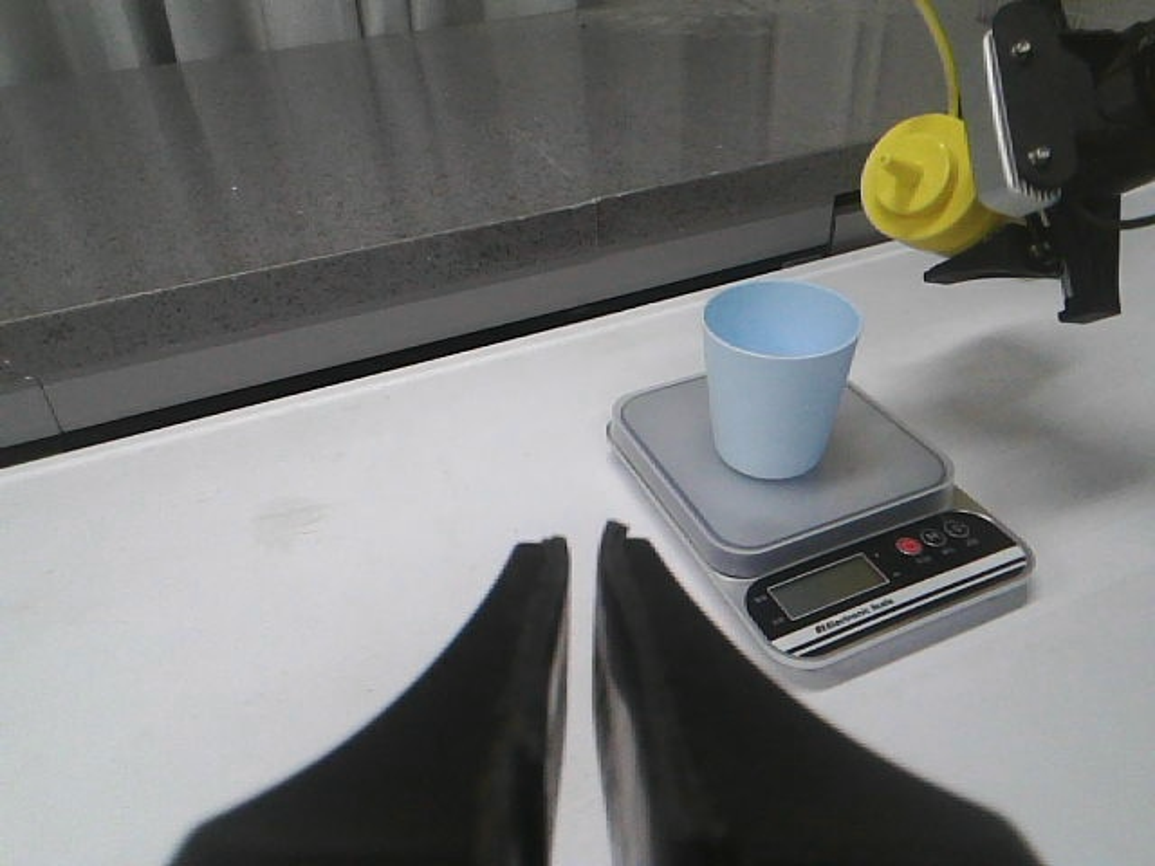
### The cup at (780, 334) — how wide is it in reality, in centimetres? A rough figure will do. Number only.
6

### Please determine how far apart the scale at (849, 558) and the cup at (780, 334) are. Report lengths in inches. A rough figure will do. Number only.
5

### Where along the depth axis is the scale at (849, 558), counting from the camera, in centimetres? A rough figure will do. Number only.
43

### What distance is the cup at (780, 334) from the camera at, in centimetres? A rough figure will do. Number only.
46

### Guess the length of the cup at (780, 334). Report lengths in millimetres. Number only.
100

